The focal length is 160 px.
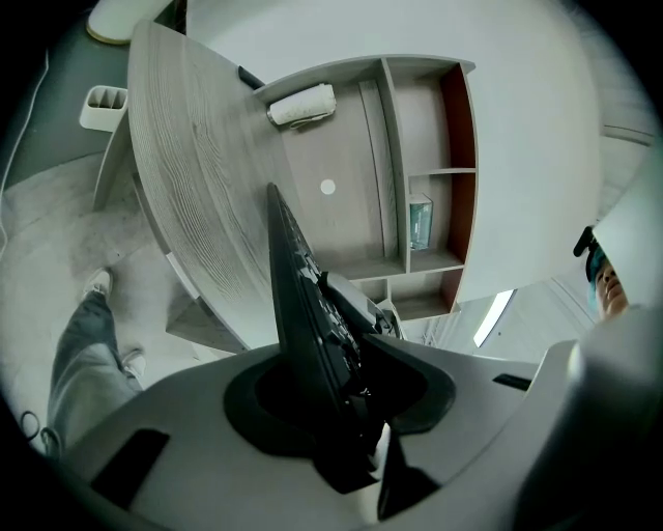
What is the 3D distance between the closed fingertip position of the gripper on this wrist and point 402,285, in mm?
671

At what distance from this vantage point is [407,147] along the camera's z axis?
1.344ft

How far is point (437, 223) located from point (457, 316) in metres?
3.091

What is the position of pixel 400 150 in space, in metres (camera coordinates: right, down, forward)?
(0.168, -0.283, 0.326)

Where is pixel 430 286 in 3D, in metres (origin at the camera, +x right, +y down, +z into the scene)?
(0.467, 0.112, 0.682)

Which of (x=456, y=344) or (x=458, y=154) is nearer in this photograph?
(x=458, y=154)

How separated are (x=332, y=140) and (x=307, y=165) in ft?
0.380

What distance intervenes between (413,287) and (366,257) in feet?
0.960

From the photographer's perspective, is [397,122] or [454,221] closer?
[397,122]

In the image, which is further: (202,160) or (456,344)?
(456,344)

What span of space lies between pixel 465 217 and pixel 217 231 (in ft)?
2.134

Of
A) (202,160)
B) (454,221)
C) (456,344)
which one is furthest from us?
(456,344)

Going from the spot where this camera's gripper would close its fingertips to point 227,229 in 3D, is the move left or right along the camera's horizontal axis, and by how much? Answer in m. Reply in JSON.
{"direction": "left", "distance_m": 0.182}

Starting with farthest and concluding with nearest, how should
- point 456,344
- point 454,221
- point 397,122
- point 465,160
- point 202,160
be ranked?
point 456,344 > point 454,221 > point 465,160 > point 397,122 > point 202,160

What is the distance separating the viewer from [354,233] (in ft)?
1.935

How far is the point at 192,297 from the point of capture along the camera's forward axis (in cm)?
50.3

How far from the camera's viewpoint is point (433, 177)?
17.54 inches

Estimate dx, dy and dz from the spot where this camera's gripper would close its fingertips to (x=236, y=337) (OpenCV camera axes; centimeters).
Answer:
(-16.9, 6.9, 11.2)

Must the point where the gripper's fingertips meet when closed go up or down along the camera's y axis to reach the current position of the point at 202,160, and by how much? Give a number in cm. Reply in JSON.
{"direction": "up", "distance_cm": 21.1}

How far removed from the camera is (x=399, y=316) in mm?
663

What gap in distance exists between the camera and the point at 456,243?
0.493 meters

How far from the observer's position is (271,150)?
0.370m

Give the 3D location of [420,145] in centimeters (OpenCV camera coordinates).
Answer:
(28.0, -38.2, 39.9)

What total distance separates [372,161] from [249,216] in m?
0.410

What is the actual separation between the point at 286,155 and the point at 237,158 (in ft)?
0.889

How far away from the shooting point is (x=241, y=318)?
235 millimetres

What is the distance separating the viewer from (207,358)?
521mm
